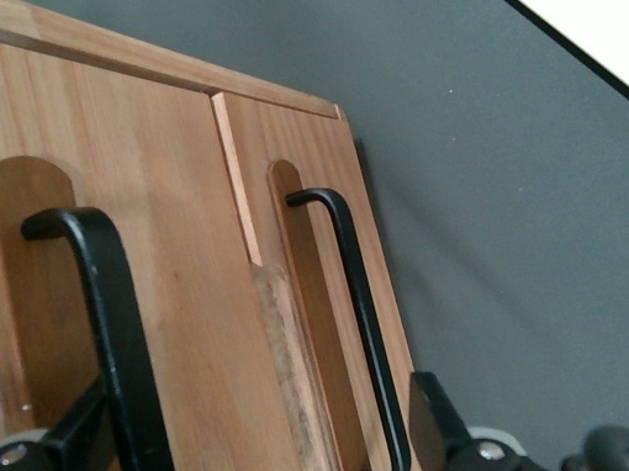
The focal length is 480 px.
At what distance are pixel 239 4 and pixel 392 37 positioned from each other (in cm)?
16.1

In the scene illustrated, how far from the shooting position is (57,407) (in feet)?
0.469

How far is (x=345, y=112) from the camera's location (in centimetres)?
39.6

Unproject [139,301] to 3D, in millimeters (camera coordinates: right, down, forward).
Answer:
(-67, 25, 179)

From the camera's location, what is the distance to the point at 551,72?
0.318 meters

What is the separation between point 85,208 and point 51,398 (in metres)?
0.059

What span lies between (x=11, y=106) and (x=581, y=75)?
1.058ft

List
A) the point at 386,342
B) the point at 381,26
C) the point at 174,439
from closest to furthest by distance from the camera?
1. the point at 174,439
2. the point at 386,342
3. the point at 381,26

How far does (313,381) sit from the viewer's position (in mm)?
260

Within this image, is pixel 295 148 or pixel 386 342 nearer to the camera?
pixel 295 148

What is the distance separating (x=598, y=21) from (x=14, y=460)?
1.195ft

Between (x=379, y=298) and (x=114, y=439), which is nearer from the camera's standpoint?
(x=114, y=439)

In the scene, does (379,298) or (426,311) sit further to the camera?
(426,311)

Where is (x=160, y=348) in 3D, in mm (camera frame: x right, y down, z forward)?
(-59, 44, 183)

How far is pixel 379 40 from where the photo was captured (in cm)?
37.4

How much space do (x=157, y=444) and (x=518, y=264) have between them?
284mm

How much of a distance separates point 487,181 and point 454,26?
0.383ft

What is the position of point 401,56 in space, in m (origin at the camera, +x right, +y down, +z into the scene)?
(0.067, -0.140, 0.367)

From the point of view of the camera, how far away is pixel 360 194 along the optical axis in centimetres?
37.1

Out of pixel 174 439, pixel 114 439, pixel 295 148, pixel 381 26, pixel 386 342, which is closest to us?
pixel 114 439

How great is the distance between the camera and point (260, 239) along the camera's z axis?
0.820 feet

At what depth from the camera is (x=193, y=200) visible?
0.217 metres

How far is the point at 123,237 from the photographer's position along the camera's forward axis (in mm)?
180
